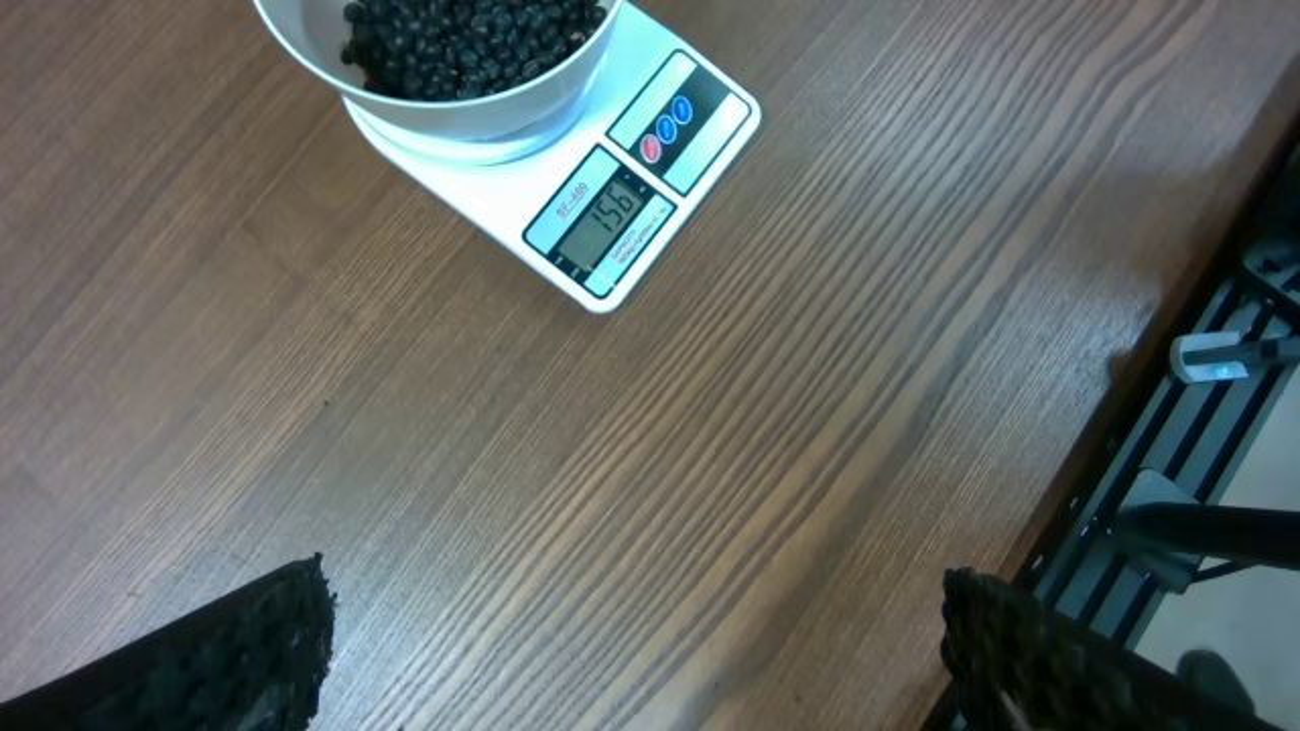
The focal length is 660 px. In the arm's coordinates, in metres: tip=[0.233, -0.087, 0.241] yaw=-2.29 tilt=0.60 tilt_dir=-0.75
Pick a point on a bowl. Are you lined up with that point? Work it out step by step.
Bowl: at (539, 98)
Spot straight below the gripper: (637, 502)
Gap right in the picture ≈ -0.046 m
Gap up in the picture ≈ 0.176 m
Picture right, in the arm's axes = (cos(yaw), sin(yaw)) = (cos(-2.29), sin(-2.29)) = (-0.659, -0.752)
Picture up, in the arm's axes = (-sin(yaw), cos(yaw)) = (0.752, -0.659)
Move = gap right × picture right + gap up × picture up = -0.046 × (-0.659, -0.752) + 0.176 × (0.752, -0.659) = (0.163, -0.081) m
Target = tip + move = (0.233, -0.087) + (0.163, -0.081) = (0.396, -0.168) m
Distance to move = √(0.163² + (-0.081)²) = 0.182 m
Lined up (within 0.02 m)? 0.182 ≥ 0.02, so no
